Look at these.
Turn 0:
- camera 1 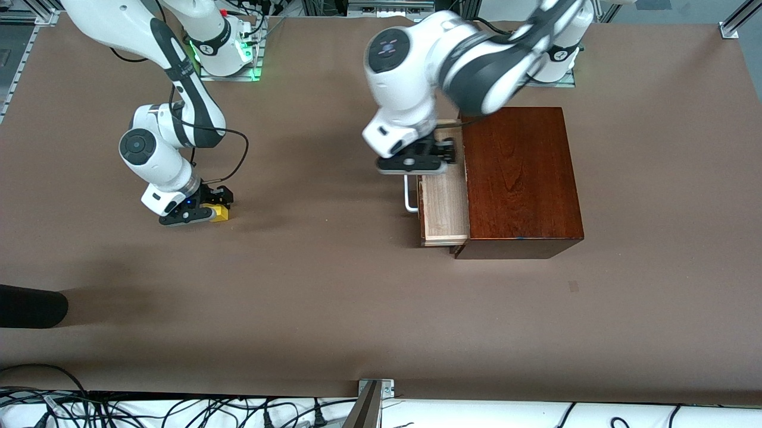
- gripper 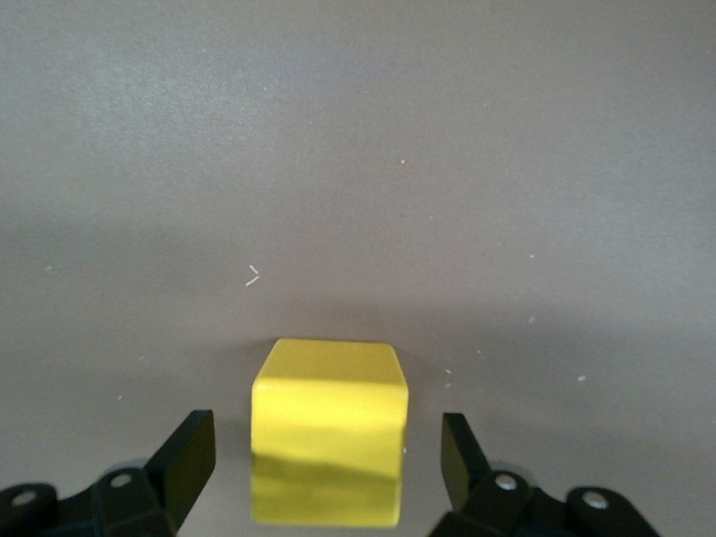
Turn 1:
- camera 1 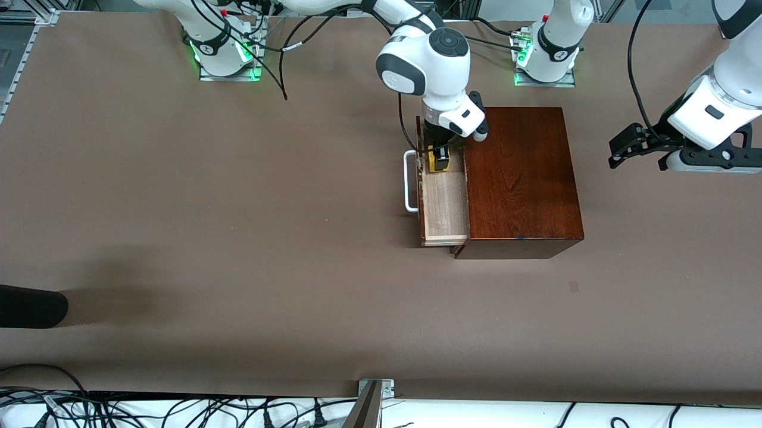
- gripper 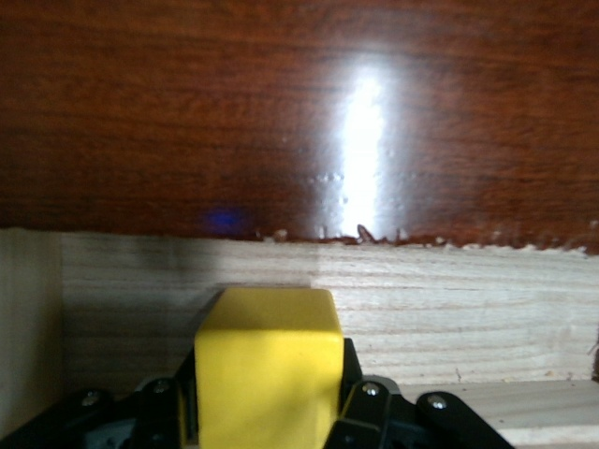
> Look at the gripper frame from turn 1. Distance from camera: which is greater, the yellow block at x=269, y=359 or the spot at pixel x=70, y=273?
the spot at pixel x=70, y=273
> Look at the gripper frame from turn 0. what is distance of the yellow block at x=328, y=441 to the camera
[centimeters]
13.8 centimetres
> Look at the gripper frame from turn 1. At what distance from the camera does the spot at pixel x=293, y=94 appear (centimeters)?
9.1 centimetres
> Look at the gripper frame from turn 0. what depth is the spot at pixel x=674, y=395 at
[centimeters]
19.0 centimetres
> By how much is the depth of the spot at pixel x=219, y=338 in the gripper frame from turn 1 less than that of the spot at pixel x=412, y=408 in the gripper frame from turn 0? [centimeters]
6.2 centimetres
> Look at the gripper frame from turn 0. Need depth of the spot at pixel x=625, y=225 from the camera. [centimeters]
18.1 centimetres
